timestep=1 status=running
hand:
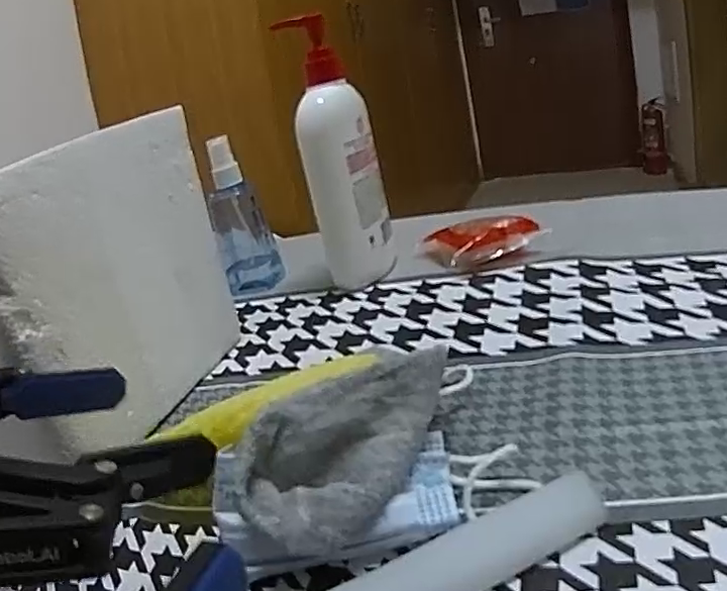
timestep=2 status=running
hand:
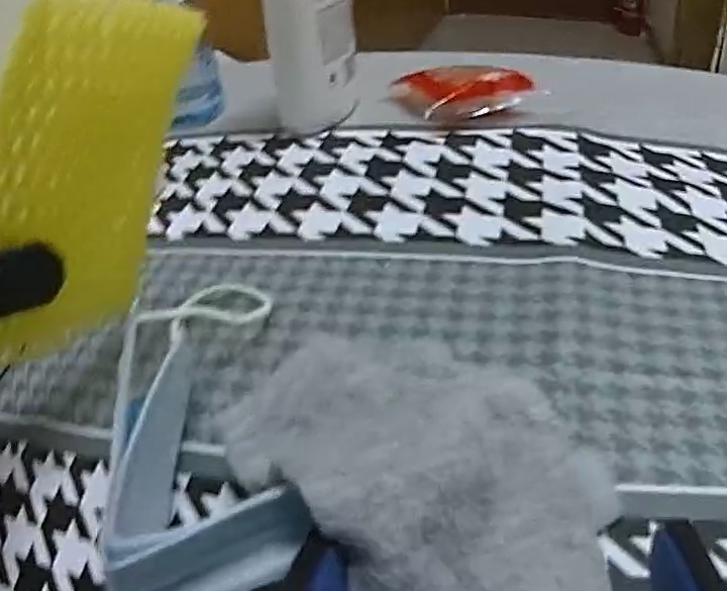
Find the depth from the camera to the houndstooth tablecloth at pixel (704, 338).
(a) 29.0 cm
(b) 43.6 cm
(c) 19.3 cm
c
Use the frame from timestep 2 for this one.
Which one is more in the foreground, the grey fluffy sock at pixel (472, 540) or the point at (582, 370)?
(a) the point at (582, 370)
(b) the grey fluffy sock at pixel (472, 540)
b
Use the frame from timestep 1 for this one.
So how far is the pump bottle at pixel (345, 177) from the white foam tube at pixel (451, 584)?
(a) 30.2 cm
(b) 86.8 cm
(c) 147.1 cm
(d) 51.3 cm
a
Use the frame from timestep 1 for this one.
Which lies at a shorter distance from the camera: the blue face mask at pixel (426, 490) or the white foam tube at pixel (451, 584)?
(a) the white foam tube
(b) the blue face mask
a
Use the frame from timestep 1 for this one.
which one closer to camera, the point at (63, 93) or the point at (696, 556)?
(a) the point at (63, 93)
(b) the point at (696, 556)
b
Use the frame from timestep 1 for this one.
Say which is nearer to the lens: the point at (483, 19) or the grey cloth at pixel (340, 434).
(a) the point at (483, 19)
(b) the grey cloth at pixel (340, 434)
b
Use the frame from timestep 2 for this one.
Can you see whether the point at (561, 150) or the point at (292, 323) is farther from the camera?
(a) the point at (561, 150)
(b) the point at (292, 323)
a
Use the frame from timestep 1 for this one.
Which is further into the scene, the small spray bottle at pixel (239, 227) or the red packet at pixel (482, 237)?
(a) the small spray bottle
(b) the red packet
a
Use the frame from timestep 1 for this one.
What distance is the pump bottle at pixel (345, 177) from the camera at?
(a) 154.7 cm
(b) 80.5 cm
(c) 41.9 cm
c
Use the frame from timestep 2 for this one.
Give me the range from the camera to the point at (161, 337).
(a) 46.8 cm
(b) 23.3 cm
b
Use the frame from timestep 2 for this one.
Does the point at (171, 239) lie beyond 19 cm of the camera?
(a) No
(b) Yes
b
